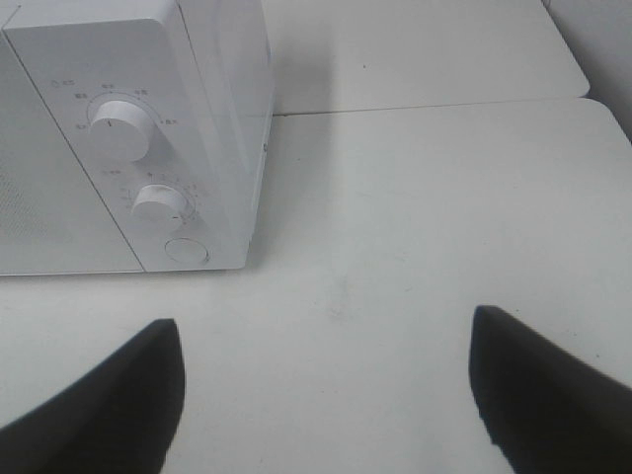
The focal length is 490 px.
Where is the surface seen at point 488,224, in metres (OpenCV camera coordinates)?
(0.169, 0.006, 0.487)

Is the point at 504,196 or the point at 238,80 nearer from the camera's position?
the point at 238,80

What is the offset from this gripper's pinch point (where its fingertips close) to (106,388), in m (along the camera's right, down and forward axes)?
(-0.036, -0.003, -0.036)

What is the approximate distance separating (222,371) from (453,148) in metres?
0.35

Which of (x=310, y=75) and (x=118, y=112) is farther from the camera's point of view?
(x=310, y=75)

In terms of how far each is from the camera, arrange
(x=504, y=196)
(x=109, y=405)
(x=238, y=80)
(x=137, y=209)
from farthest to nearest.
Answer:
(x=504, y=196) > (x=238, y=80) > (x=137, y=209) > (x=109, y=405)

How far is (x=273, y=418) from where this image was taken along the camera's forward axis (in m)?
0.36

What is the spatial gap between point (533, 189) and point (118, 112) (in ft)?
1.34

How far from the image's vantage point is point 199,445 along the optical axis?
1.160 ft

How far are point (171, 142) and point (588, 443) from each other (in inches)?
12.34

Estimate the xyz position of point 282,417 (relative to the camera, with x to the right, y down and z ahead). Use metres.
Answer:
(-0.024, 0.146, 0.365)

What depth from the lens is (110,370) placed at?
0.09 metres

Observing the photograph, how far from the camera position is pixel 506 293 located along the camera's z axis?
432mm

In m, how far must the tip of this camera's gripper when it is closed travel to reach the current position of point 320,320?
0.30

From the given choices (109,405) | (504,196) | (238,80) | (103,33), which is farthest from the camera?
(504,196)

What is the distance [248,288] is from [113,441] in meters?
0.36

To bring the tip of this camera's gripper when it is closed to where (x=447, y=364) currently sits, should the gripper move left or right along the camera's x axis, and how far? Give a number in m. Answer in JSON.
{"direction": "right", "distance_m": 0.103}

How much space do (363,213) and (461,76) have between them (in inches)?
11.31

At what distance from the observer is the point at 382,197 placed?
1.698ft

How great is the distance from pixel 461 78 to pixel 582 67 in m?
0.17

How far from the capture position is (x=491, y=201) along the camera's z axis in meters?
0.51

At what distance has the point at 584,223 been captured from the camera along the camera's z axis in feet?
1.59

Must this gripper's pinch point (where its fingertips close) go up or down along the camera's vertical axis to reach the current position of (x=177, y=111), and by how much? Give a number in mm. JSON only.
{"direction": "up", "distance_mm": 102}

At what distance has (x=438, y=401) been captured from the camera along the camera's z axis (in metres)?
0.37

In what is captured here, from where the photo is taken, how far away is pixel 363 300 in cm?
43.1

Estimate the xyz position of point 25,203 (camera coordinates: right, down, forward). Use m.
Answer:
(-0.234, -0.012, 0.400)

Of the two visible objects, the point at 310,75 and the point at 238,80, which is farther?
the point at 310,75
